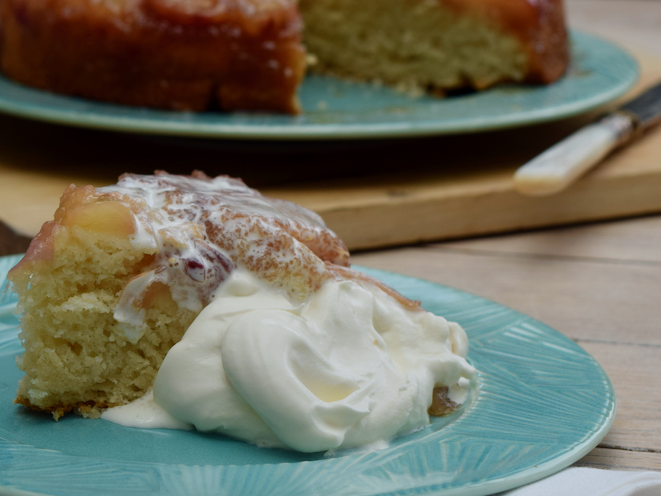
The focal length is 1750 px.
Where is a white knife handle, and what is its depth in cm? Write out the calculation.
Position in the image: (573, 156)
Opposite edges: (518, 191), (632, 119)
Apparent size = sqrt((632 - 518)^2 + (191 - 119)^2) = 135 px
True size ≈ 5.1 cm
Depth = focal length * true size / apparent size = 1750 * 5.1 / 135 = 66.1 cm
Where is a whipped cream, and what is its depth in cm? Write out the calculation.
Position in the image: (305, 369)
Opposite edges: (103, 415), (464, 357)
Apparent size = sqrt((464 - 103)^2 + (415 - 357)^2) = 366 px
True size ≈ 9.1 cm
Depth = focal length * true size / apparent size = 1750 * 9.1 / 366 = 43.5 cm
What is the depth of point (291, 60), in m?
0.72
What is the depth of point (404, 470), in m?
0.40
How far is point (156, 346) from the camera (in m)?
0.46
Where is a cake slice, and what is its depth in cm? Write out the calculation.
Position in the image: (224, 319)
Opposite edges: (13, 270), (468, 380)
Apparent size = sqrt((468 - 13)^2 + (380 - 270)^2) = 468 px
True size ≈ 12.0 cm
Depth = focal length * true size / apparent size = 1750 * 12.0 / 468 = 44.9 cm
